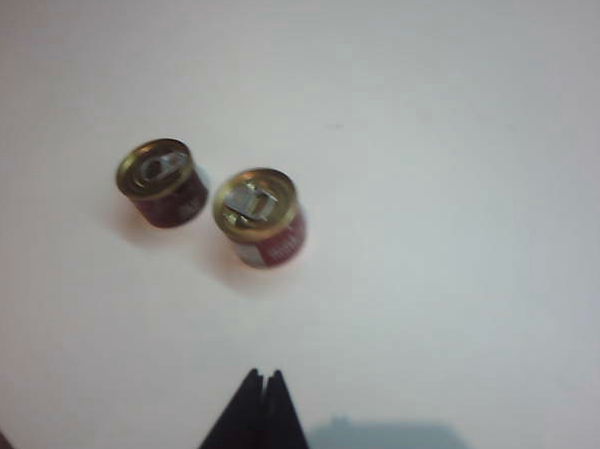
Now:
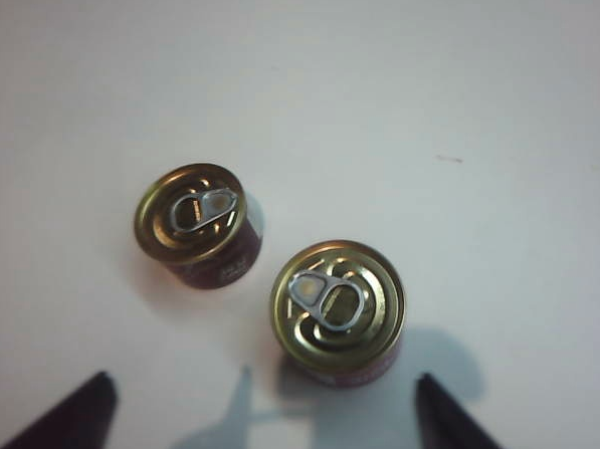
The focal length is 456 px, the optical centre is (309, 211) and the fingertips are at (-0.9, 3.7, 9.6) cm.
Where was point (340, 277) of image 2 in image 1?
[259, 191]
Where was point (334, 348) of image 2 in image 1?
[255, 229]
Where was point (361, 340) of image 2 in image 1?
[273, 222]
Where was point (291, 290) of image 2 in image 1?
[227, 201]
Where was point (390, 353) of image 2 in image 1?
[291, 228]
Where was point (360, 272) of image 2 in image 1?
[272, 188]
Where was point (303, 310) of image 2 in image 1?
[236, 212]
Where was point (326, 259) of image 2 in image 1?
[250, 183]
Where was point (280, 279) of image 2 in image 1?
[219, 193]
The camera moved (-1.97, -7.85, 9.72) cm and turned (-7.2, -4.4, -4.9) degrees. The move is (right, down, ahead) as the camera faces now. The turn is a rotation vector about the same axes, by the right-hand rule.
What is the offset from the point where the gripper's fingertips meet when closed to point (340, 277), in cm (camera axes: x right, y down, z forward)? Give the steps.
Match in image 1: (259, 191)
Lens distortion: small
Corrected for the turn = (259, 191) rotated by (7.2, 4.4, 4.9) degrees = (298, 131)
Shift in y = 131 − 277 = -146 px
Pixels from centre = 131 − 211 = -80 px
Depth = (focal length × move down − pixels from centre × move ahead) ÷ shift = (456 × (-7.85) − (-80) × 9.72) ÷ (-146) = (-3579.6 − (-777.6)) ÷ (-146) = -2802 ÷ (-146) = 19.2 cm
Right of the camera = (x − centre x) × depth ÷ focal length = (340 − 309) × 19.2 ÷ 456 = 1.3 cm
Down from the camera = (y − centre y) × depth ÷ focal length = (277 − 211) × 19.2 ÷ 456 = 2.8 cm
Offset = (right, down, depth) − fingertips = (1.3, 2.8, 19.2) − (-0.9, 3.7, 9.6) = (2.2, -0.9, 9.6) cm
If I closed now, would that point be between the fingertips? no
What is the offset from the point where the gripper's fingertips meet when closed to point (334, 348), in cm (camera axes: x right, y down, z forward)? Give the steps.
Match in image 1: (255, 229)
Lens distortion: small
Corrected for the turn = (255, 229) rotated by (7.2, 4.4, 4.9) degrees = (291, 169)
Shift in y = 169 − 348 = -179 px
Pixels from centre = 169 − 211 = -42 px
Depth = (focal length × move down − pixels from centre × move ahead) ÷ shift = (456 × (-7.85) − (-42) × 9.72) ÷ (-179) = (-3579.6 − (-408.24)) ÷ (-179) = -3171.36 ÷ (-179) = 17.7 cm
Right of the camera = (x − centre x) × depth ÷ focal length = (334 − 309) × 17.7 ÷ 456 = 1.0 cm
Down from the camera = (y − centre y) × depth ÷ focal length = (348 − 211) × 17.7 ÷ 456 = 5.3 cm
Offset = (right, down, depth) − fingertips = (1.0, 5.3, 17.7) − (-0.9, 3.7, 9.6) = (1.9, 1.6, 8.1) cm
If I closed now, would that point be between the fingertips? no
